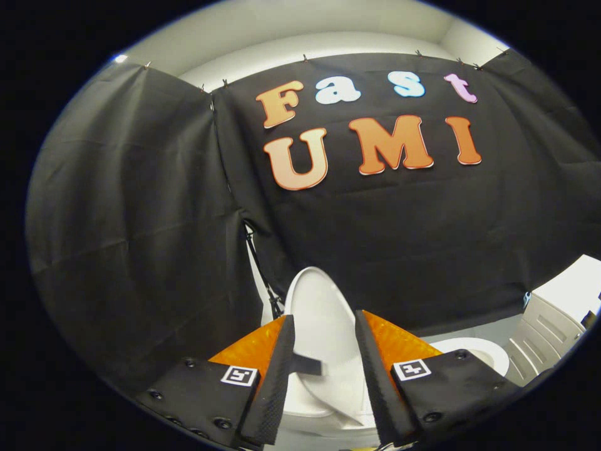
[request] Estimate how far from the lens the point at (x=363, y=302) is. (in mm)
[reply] ~1215 mm
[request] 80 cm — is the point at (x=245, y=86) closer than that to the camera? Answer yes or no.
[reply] No
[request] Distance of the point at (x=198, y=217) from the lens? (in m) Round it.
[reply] ~0.95 m
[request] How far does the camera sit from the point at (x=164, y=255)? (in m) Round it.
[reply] ~0.71 m
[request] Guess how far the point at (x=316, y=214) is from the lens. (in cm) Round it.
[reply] ~113 cm
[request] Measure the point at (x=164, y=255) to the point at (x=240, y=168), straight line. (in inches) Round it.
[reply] ~29 in
